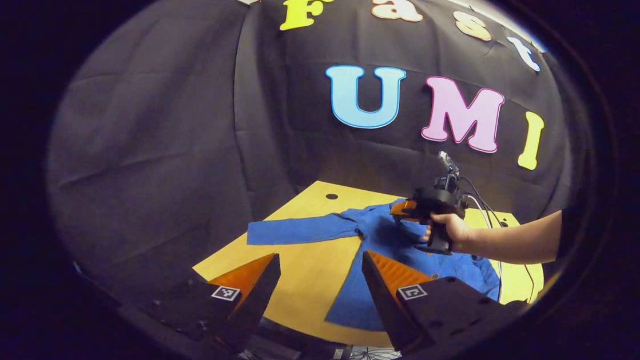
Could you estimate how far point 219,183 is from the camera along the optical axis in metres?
0.699

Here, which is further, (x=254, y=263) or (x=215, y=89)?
(x=215, y=89)

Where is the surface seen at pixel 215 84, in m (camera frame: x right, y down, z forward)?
(-0.440, -0.458, 0.579)

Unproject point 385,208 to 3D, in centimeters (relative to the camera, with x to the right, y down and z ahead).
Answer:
(23.9, 11.9, 62.6)

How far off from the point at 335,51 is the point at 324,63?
0.081 metres

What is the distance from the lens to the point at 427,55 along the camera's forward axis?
0.434 meters

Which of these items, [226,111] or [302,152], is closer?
[226,111]

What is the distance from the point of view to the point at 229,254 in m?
0.411

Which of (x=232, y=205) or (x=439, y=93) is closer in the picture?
(x=439, y=93)

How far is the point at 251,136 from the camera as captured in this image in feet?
2.591

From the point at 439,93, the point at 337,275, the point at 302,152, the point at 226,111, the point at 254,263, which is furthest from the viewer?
the point at 302,152

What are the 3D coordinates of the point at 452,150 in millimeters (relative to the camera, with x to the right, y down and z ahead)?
(508, -126, 557)

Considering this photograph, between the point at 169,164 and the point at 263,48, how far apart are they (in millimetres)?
739

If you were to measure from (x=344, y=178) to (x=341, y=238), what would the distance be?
389mm

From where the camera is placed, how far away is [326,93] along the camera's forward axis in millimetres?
686

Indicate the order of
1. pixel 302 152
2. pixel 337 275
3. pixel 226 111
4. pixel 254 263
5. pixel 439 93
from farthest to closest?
pixel 302 152 → pixel 226 111 → pixel 439 93 → pixel 337 275 → pixel 254 263

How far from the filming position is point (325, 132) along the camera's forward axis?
2.540 ft

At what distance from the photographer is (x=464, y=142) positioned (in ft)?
1.711

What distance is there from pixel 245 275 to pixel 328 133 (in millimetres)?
737

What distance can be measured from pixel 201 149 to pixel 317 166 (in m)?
0.533

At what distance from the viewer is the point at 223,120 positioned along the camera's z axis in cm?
66.1

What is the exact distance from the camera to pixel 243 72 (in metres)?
0.665

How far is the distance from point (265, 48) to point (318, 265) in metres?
1.034
